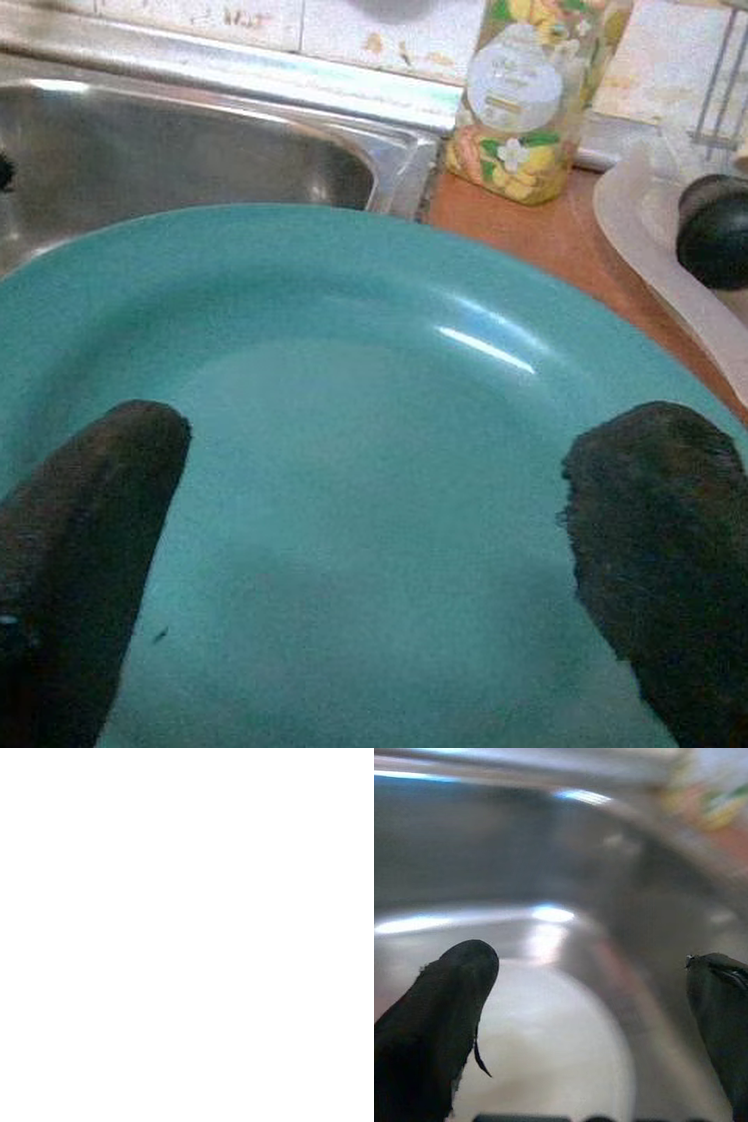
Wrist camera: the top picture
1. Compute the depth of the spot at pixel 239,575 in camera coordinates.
14.6 centimetres
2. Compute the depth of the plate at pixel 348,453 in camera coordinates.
18.3 centimetres
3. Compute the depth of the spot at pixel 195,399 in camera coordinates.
18.5 centimetres
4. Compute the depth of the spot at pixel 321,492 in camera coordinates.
17.1 centimetres
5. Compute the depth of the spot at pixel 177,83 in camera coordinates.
48.8 centimetres
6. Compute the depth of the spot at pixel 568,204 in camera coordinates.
40.8 centimetres
